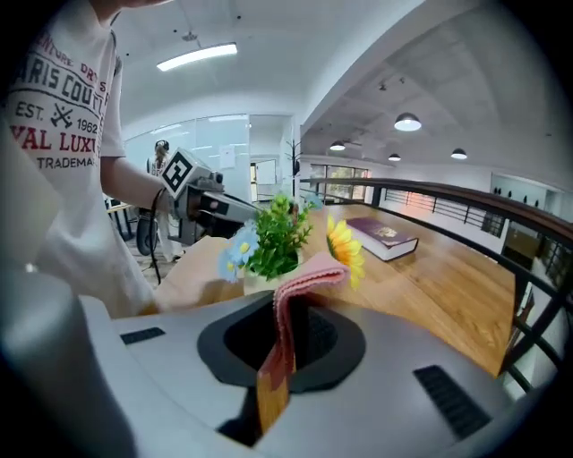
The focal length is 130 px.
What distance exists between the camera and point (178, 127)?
202.8 centimetres

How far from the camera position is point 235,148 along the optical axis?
2466mm

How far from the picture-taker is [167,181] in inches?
6.75

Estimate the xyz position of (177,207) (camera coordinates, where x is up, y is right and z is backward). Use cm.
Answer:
(2.7, -16.9, -17.6)

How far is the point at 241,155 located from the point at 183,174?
2.837m

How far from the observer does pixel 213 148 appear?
236.4 centimetres

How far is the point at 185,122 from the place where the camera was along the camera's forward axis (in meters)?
2.035

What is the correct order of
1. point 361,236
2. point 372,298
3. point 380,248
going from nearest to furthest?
point 372,298, point 380,248, point 361,236

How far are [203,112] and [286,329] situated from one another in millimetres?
3559

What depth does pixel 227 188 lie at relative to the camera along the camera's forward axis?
2.689 meters

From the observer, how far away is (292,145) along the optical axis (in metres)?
2.518

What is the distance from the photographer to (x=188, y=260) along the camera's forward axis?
31.6cm

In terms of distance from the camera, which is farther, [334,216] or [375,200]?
[375,200]

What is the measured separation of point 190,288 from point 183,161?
9.38 inches

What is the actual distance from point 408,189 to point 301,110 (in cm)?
280.5

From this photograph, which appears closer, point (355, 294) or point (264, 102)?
point (355, 294)

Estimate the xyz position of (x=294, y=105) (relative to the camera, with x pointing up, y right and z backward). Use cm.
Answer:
(254.8, 15.4, -230.0)
